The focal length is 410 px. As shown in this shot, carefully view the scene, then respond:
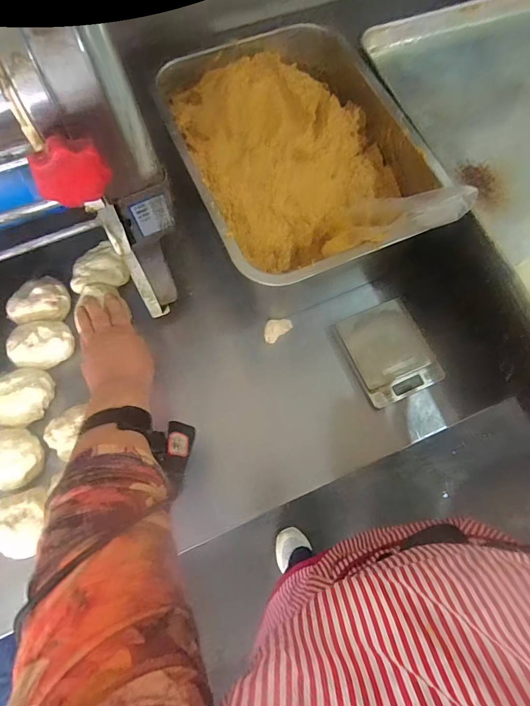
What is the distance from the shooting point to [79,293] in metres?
0.545

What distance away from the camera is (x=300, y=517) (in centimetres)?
125.9

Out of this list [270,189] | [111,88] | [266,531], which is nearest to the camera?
[111,88]

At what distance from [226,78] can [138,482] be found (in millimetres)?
482

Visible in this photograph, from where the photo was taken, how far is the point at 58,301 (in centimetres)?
53.8

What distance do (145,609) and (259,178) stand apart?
0.440 metres

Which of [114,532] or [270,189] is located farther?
[270,189]

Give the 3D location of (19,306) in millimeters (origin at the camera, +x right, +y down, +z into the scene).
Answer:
(-310, -58, 518)

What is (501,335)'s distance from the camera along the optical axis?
49.8 cm

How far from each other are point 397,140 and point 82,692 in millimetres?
569

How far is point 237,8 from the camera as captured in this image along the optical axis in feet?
2.591

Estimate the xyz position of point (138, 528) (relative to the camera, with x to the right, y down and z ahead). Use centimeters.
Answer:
(-9.3, 13.0, 30.2)

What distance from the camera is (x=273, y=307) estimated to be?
54.6cm

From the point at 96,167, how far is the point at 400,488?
1292mm

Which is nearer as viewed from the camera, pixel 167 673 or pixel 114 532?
pixel 167 673

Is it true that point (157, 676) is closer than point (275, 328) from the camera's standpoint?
Yes

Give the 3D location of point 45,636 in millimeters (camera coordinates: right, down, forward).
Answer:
(-122, 158, 228)

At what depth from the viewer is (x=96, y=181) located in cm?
25.8

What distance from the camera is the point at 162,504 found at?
34.3 centimetres

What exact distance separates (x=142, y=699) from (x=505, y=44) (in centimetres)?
81.0

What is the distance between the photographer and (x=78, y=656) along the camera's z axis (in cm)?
21.1

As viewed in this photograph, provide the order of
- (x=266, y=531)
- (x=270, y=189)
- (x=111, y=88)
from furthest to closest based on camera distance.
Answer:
(x=266, y=531) → (x=270, y=189) → (x=111, y=88)

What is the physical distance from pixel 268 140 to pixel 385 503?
3.812ft
